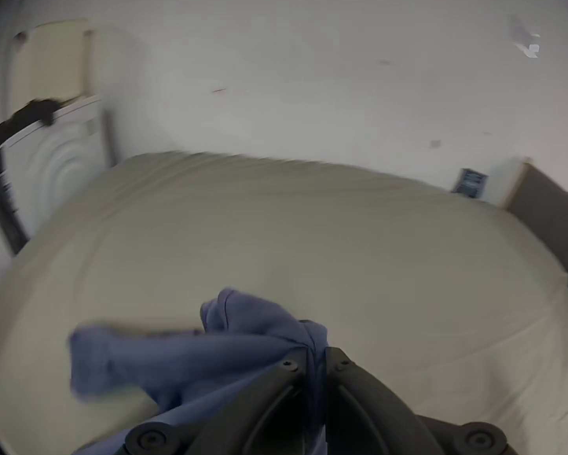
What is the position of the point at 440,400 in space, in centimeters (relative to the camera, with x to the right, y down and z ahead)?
(24.0, 27.0, 21.6)

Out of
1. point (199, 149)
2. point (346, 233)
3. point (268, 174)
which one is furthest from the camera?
point (199, 149)

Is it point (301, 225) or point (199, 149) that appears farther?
point (199, 149)

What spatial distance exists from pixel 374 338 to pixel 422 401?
135 millimetres

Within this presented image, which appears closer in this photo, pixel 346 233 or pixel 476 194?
pixel 346 233

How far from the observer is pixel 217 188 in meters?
0.675

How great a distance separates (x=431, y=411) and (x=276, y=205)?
1.915ft

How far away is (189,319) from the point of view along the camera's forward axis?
0.324 meters

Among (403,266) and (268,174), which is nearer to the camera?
(403,266)

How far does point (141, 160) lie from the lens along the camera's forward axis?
87.5 centimetres

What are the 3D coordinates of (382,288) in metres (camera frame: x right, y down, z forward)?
(0.195, 0.121, 0.403)

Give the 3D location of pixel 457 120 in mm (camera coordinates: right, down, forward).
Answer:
(773, -533, 755)

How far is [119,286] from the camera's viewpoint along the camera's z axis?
0.354 metres

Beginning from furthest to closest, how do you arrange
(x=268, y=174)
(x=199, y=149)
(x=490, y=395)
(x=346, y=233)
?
1. (x=199, y=149)
2. (x=268, y=174)
3. (x=346, y=233)
4. (x=490, y=395)

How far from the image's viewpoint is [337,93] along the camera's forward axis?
0.784m

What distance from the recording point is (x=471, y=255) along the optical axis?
0.518 metres

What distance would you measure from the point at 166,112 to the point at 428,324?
1183 millimetres

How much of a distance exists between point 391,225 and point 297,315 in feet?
1.355

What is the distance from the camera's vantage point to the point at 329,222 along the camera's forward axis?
57.4 centimetres

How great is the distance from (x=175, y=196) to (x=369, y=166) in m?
0.802

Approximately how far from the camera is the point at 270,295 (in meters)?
0.377

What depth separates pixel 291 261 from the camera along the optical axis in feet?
1.467

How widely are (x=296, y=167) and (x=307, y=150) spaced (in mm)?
118
